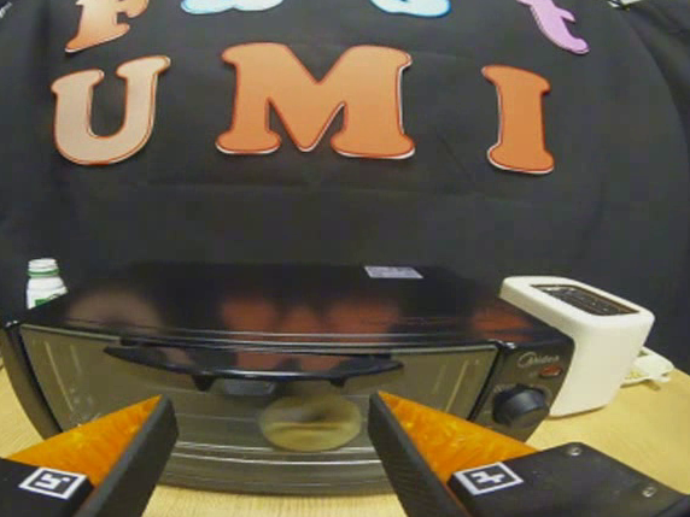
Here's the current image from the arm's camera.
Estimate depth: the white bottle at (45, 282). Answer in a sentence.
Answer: Its depth is about 41.2 cm.
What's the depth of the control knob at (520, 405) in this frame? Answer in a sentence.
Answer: It's roughly 21.5 cm from the lens.
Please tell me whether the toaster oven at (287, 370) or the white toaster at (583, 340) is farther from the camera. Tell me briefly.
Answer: The white toaster, by depth.
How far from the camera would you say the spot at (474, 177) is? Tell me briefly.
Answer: About 71.0 cm from the camera.
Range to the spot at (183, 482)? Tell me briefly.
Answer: 24.9 cm or so.
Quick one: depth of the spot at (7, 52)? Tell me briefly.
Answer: Roughly 55.5 cm.
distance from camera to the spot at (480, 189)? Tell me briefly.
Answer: 71.5 cm.
